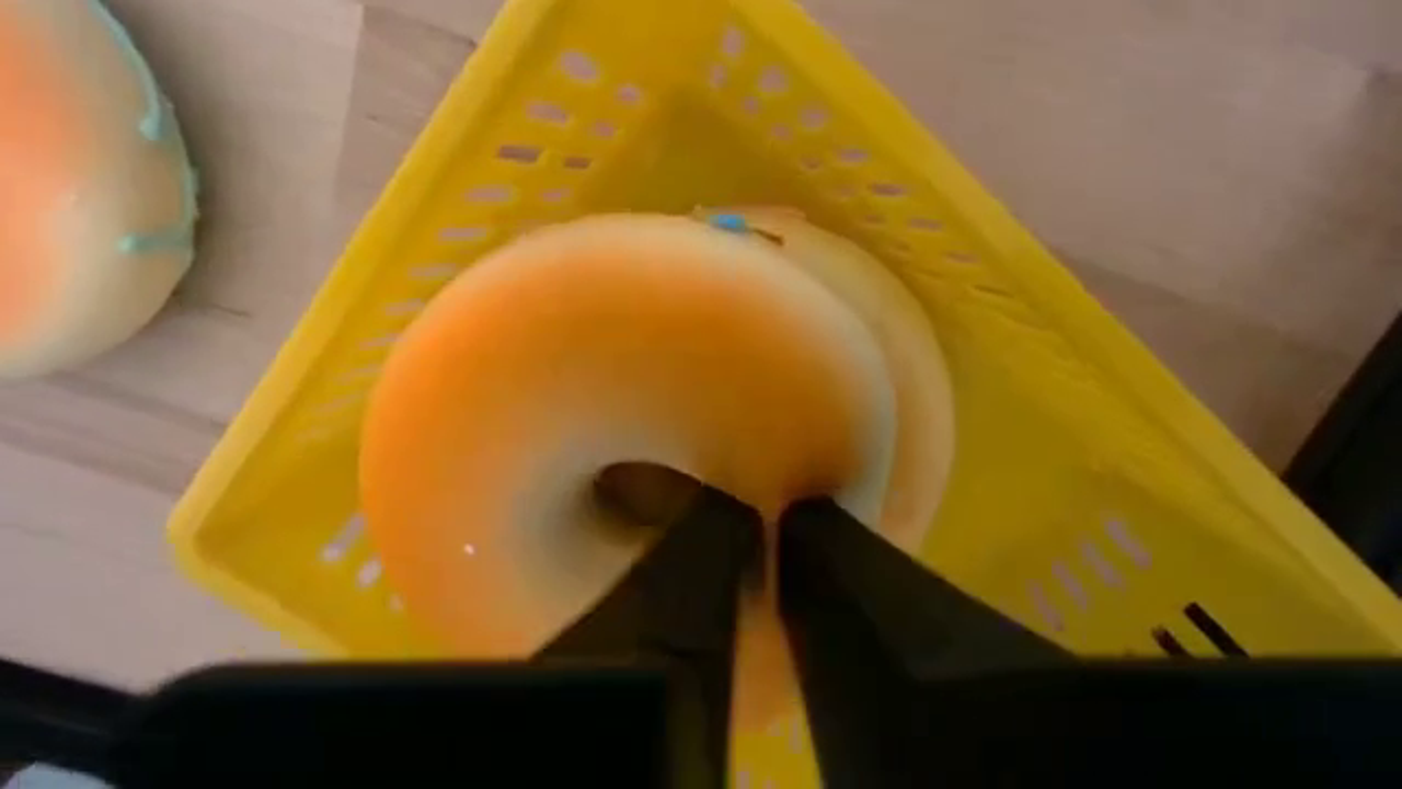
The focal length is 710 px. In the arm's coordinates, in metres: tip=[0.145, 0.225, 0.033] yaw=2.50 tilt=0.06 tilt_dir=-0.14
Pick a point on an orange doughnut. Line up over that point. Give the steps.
Orange doughnut: at (636, 417)
Going straight down, the gripper lands at: (759, 387)
Gap right in the picture ≈ -0.019 m
Gap up in the picture ≈ 0.020 m, after correcting for the viewing angle (in raw pixels, the point is below the landing spot)
Picture right, in the arm's axes = (cos(yaw), sin(yaw)) = (cos(2.50), sin(2.50)) = (-0.801, 0.598)
Picture up, in the arm's axes = (-sin(yaw), cos(yaw)) = (-0.598, -0.801)
Move = gap right × picture right + gap up × picture up = -0.019 × (-0.801, 0.598) + 0.020 × (-0.598, -0.801) = (0.003, -0.027) m
Target = tip + move = (0.145, 0.225) + (0.003, -0.027) = (0.148, 0.198) m
Distance to move = √(0.003² + (-0.027)²) = 0.027 m
Already lined up (within 0.02 m)? 0.027 ≥ 0.02, so no
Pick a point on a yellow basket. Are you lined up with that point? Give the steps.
Yellow basket: at (1052, 459)
Going straight down, the gripper lands at: (759, 387)
Gap right in the picture ≈ 0.063 m
Gap up in the picture ≈ -0.013 m
Picture right, in the arm's axes = (cos(yaw), sin(yaw)) = (cos(2.50), sin(2.50)) = (-0.801, 0.598)
Picture up, in the arm's axes = (-sin(yaw), cos(yaw)) = (-0.598, -0.801)
Move = gap right × picture right + gap up × picture up = 0.063 × (-0.801, 0.598) + (-0.013) × (-0.598, -0.801) = (-0.043, 0.048) m
Target = tip + move = (0.145, 0.225) + (-0.043, 0.048) = (0.102, 0.273) m
Distance to move = √((-0.043)² + 0.048²) = 0.064 m
Lined up (within 0.02 m)? 0.064 ≥ 0.02, so no
